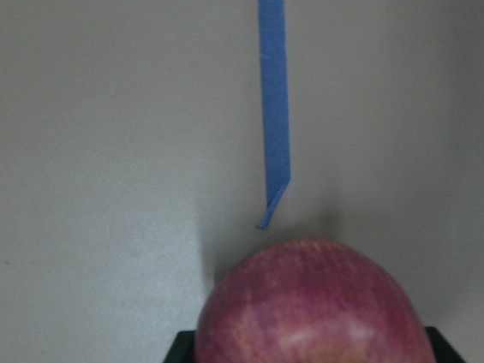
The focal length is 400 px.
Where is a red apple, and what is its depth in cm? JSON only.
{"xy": [307, 324], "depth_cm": 11.9}
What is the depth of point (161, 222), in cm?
15.9
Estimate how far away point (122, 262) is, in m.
0.162
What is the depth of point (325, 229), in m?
0.158
